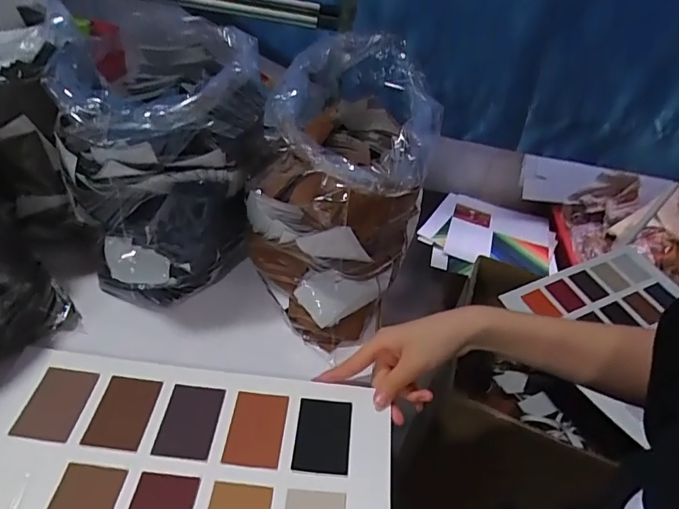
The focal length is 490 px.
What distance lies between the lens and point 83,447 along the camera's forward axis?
41.0cm

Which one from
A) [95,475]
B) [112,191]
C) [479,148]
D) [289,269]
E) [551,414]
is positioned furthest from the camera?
[479,148]

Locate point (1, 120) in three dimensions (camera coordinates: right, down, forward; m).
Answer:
(-0.323, -0.128, 0.468)

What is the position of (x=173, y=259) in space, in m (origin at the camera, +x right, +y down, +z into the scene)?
(-0.171, 0.005, 0.507)

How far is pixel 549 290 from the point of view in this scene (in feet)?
3.125

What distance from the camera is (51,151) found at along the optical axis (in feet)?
1.643

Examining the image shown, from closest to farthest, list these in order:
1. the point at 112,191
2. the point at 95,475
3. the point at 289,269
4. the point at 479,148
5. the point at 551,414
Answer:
the point at 95,475 → the point at 112,191 → the point at 289,269 → the point at 551,414 → the point at 479,148

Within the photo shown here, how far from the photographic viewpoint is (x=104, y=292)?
0.545 meters

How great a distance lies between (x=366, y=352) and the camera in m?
0.469

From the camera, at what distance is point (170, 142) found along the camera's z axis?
437mm

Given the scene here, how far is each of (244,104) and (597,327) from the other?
385mm

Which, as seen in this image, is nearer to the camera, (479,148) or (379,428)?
(379,428)

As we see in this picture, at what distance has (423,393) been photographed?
17.82 inches

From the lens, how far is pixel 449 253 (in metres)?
1.556

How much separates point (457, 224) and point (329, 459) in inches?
50.65

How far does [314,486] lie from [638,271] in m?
0.876

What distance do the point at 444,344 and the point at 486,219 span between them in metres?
1.418

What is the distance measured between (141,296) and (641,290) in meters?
0.922

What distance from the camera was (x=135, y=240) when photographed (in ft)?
1.619

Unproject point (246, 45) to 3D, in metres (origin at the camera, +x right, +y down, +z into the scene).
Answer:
(-0.097, -0.217, 0.507)

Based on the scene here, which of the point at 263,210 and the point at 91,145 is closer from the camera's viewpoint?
the point at 91,145

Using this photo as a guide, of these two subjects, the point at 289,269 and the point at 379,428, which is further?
the point at 289,269

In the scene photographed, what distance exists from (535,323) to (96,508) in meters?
0.391
